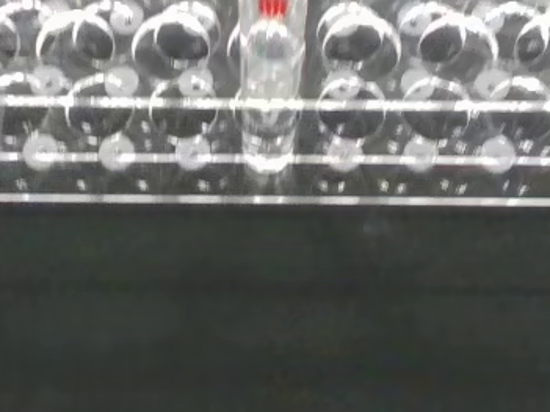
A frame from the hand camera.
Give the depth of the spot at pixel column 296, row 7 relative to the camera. 22.3 cm.
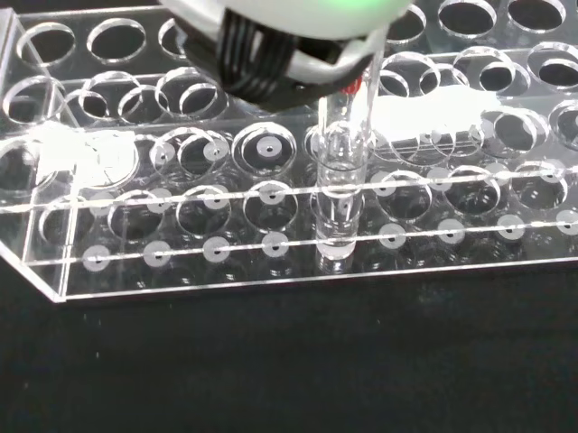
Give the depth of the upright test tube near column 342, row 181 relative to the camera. 17.6 cm.
